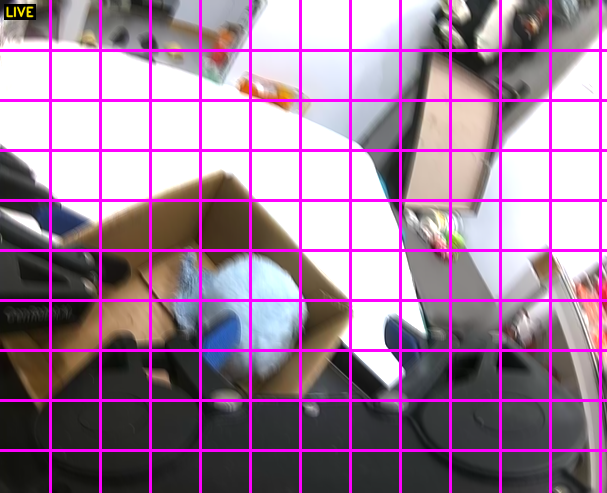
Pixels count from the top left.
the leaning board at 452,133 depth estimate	65 centimeters
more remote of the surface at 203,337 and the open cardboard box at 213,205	The open cardboard box at 213,205
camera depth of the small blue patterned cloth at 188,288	21 centimeters
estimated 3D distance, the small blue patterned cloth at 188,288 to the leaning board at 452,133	74 centimeters
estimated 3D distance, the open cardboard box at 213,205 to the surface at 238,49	139 centimeters
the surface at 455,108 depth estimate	62 centimeters
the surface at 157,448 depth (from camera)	4 centimeters
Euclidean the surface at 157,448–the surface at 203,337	6 centimeters
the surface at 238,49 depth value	116 centimeters
